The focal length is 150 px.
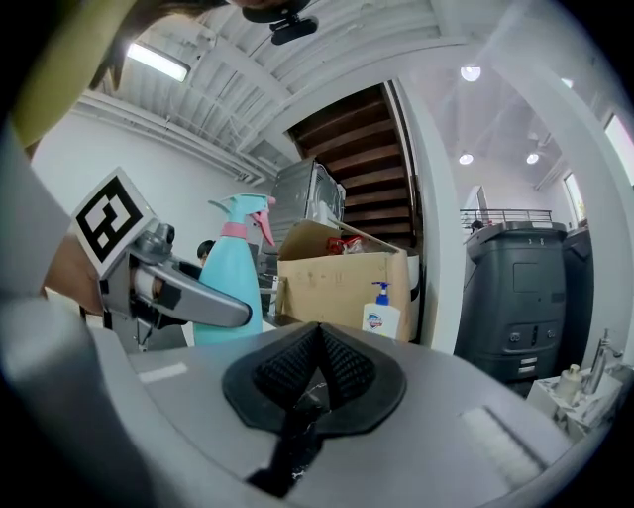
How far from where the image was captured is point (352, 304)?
1.441ft

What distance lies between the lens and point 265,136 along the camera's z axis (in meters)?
1.568

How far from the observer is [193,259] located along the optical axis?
1.876 meters

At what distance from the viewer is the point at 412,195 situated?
62.96 inches

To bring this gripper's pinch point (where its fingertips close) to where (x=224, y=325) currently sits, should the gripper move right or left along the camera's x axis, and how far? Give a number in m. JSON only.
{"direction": "left", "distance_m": 0.076}

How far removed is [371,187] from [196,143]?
2.557 m

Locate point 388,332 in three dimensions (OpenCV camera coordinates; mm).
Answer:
(157, 187, 298)

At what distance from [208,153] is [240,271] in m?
2.654

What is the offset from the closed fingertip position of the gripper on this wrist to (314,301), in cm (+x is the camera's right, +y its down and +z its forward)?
(-1.1, 13.3, 42.9)

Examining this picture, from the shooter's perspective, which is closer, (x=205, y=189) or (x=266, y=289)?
(x=266, y=289)

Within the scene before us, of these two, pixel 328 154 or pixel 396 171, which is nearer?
pixel 396 171

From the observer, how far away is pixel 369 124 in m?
1.316

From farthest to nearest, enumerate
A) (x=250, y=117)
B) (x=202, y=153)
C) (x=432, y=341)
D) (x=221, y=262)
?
(x=202, y=153)
(x=250, y=117)
(x=432, y=341)
(x=221, y=262)

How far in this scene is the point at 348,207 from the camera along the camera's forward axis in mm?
2210

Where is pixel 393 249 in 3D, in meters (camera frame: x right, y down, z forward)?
(0.209, -0.003, 0.396)

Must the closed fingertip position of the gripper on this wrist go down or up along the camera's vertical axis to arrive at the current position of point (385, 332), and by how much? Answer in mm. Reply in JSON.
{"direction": "down", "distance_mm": 134}

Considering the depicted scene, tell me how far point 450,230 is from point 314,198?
896mm

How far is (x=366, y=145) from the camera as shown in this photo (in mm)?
1480

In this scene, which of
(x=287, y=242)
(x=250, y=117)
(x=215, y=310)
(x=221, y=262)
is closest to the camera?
(x=215, y=310)

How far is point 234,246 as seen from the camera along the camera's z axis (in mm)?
147

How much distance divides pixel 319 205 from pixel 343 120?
1113 mm

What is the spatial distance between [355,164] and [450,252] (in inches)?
62.04

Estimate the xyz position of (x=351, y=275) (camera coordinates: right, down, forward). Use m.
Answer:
(0.097, 0.075, 0.448)

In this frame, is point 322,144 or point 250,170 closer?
point 322,144

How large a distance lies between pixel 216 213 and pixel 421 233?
3311 millimetres

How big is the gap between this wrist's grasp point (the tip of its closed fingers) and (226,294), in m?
0.081

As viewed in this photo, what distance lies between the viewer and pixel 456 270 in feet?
1.463
